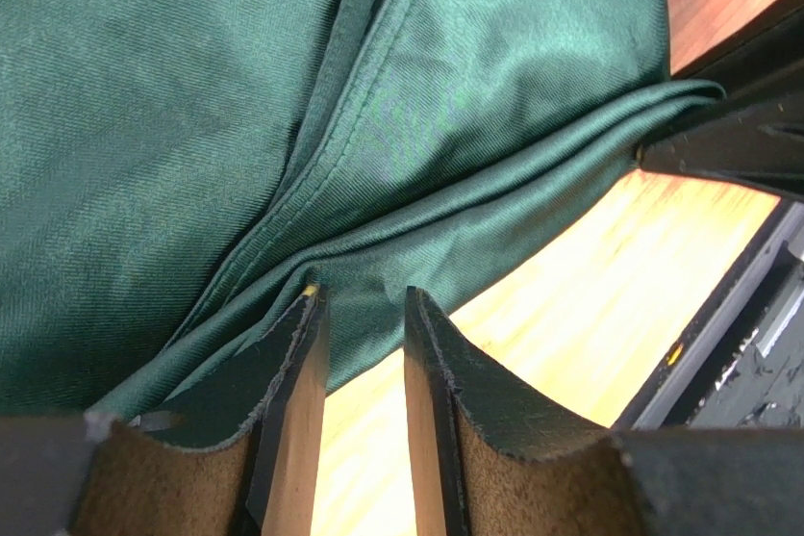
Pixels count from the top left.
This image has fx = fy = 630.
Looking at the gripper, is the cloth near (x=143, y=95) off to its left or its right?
left
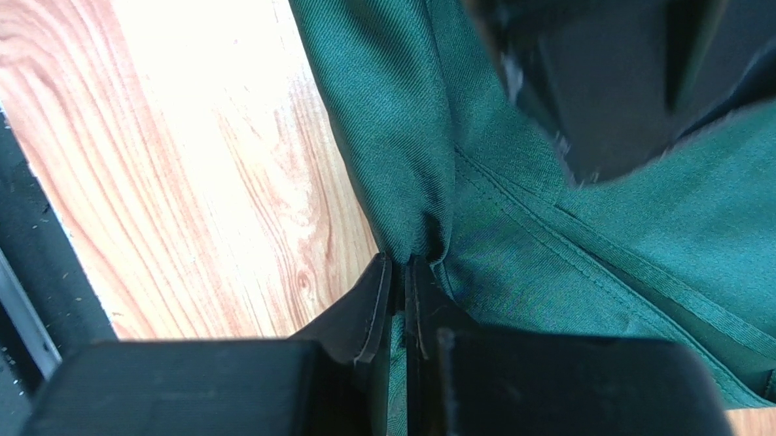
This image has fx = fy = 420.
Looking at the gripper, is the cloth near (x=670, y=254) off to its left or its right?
right
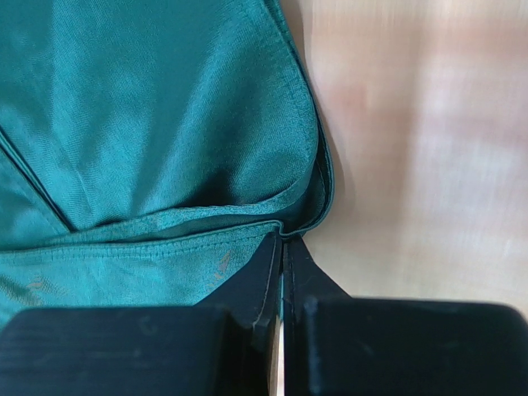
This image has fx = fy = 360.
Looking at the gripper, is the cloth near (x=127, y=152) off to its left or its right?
left
